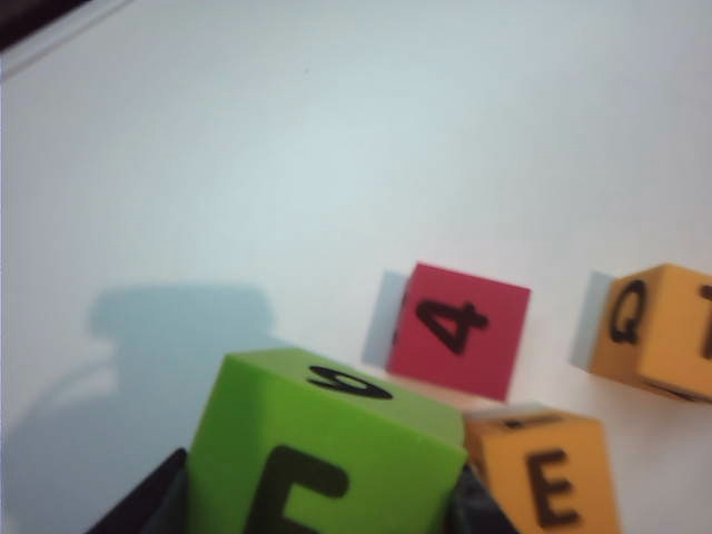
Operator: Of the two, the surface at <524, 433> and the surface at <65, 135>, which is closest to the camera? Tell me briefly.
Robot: Should be the surface at <524, 433>.
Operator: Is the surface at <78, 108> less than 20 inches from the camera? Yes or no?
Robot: yes
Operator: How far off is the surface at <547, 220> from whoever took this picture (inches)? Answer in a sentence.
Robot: The surface at <547, 220> sits about 10.7 inches away.
